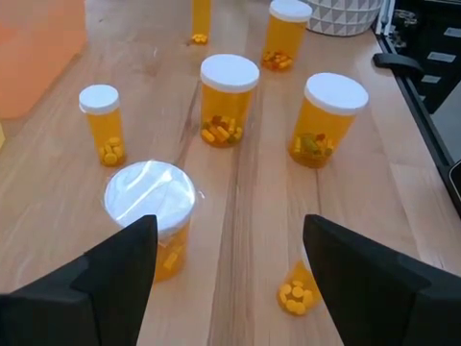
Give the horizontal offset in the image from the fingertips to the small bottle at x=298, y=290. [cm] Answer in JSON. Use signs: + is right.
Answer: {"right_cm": 4.6}
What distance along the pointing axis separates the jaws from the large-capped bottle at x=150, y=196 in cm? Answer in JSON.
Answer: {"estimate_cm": 4.3}
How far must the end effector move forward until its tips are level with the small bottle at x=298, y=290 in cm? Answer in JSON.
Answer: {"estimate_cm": 5.5}
